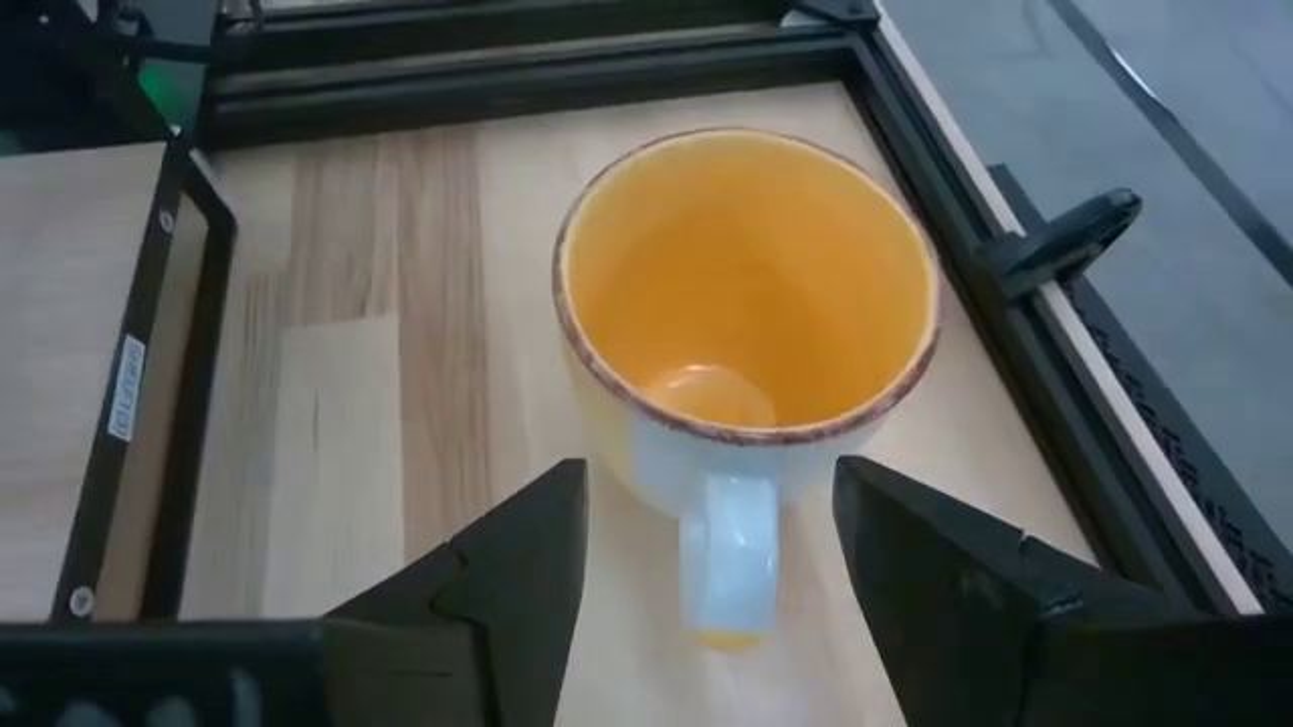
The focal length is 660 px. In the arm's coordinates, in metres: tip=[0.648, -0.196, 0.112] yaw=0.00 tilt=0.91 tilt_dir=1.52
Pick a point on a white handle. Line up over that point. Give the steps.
White handle: at (732, 546)
Where the gripper would land: (684, 551)
Gap right in the image ≈ 0.009 m
Gap up in the image ≈ -0.001 m
Image right, in the arm's axes = (cos(yaw), sin(yaw)) = (cos(0.00), sin(0.00)) = (1.000, 0.000)
Image up, in the arm's axes = (-sin(yaw), cos(yaw)) = (0.000, 1.000)
Move = gap right × image right + gap up × image up = 0.009 × (1.000, 0.000) + (-0.001) × (0.000, 1.000) = (0.009, -0.001) m
Goal = tip + move = (0.648, -0.196) + (0.009, -0.001) = (0.657, -0.197) m
Length of the move = √(0.009² + (-0.001)²) = 0.009 m
Lined up already (within 0.02 m)? 0.009 < 0.02, so yes
